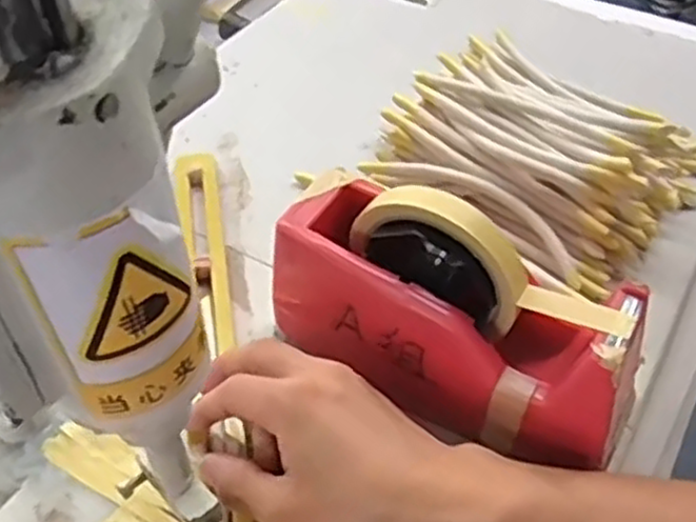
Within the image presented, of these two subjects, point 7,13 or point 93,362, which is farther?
point 93,362

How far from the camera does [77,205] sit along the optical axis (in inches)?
8.10

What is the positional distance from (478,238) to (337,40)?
45.1 centimetres

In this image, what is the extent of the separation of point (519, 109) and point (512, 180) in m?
0.060

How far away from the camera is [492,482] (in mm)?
352

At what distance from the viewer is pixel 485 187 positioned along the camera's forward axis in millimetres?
524

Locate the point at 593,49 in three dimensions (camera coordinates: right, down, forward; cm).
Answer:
(24.4, -21.0, 76.3)

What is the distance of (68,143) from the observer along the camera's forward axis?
192 millimetres

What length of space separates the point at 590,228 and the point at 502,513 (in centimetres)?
21.8

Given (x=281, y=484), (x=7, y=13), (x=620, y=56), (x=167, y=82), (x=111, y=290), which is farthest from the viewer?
(x=620, y=56)

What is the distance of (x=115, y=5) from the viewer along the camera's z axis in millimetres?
213

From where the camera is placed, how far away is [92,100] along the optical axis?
19.0 centimetres

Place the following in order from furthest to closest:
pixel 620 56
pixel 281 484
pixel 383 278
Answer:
pixel 620 56 → pixel 383 278 → pixel 281 484

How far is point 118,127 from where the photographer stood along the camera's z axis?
0.200 meters

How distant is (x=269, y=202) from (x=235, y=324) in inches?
4.67

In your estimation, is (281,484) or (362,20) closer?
(281,484)

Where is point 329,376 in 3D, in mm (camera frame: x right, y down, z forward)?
(-9, 55, 373)

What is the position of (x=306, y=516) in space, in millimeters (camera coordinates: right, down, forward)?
(-18, 115, 352)

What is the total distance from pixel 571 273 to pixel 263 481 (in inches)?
9.54

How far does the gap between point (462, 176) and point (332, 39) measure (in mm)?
293

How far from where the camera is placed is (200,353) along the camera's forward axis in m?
0.279

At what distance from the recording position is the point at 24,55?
7.36 inches

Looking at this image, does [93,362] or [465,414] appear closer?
[93,362]
